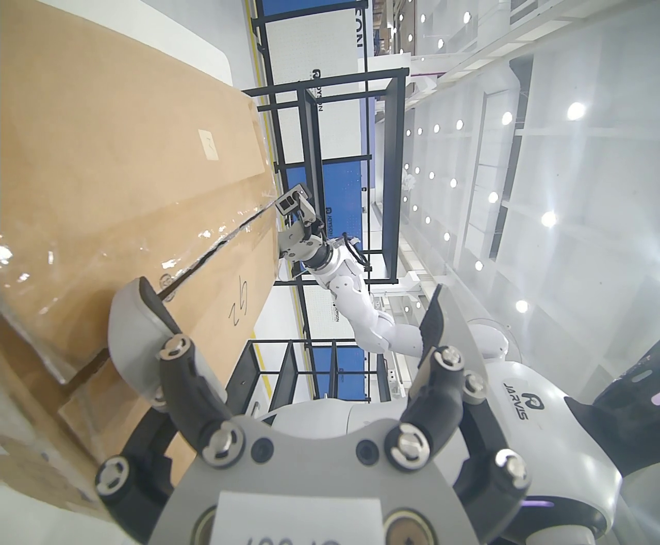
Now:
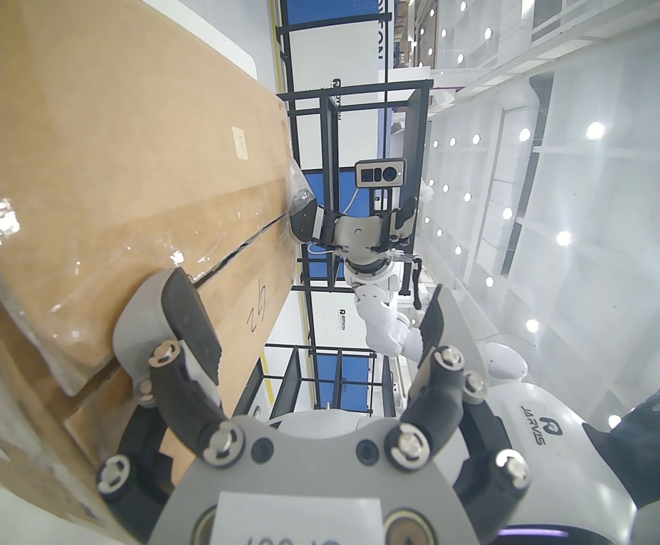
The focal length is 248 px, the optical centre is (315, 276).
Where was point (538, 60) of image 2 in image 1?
[517, 42]
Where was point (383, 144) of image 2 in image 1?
[366, 133]
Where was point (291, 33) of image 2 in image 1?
[267, 24]
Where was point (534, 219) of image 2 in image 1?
[520, 202]
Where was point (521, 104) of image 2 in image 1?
[502, 87]
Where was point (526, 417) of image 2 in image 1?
[508, 393]
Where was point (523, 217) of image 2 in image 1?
[508, 200]
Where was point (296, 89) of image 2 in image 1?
[275, 81]
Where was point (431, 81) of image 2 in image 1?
[406, 70]
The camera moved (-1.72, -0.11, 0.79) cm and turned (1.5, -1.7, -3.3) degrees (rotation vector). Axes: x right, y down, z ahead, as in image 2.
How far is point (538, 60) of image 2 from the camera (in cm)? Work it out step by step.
Same point in image 1: (517, 42)
Lens distortion: too large to triangulate
Depth: about 289.5 cm
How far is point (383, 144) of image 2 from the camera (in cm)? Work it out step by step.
Same point in image 1: (366, 133)
Lens distortion: small
Corrected for the turn = (366, 133) rotated by (-1.5, 1.7, 3.3) degrees = (381, 144)
Disparity in x = 381 - 383 = -2 px, too small to triangulate
Depth: about 274.2 cm
